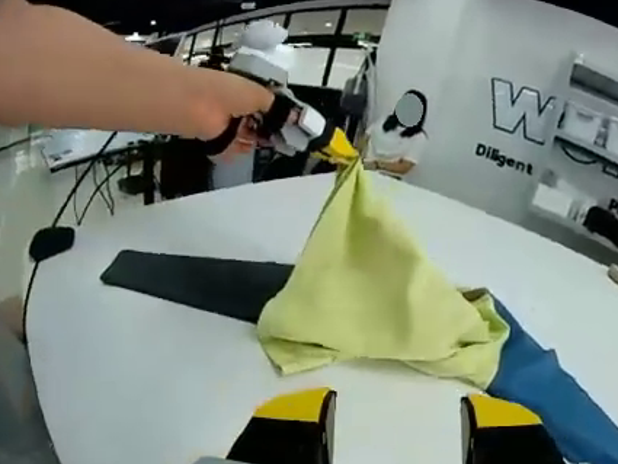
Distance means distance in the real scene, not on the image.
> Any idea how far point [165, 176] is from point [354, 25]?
about 2.81 m
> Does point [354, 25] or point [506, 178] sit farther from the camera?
point [354, 25]
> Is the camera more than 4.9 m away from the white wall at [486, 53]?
no
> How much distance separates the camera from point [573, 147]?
about 1.72 m
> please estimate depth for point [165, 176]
about 2.66 m
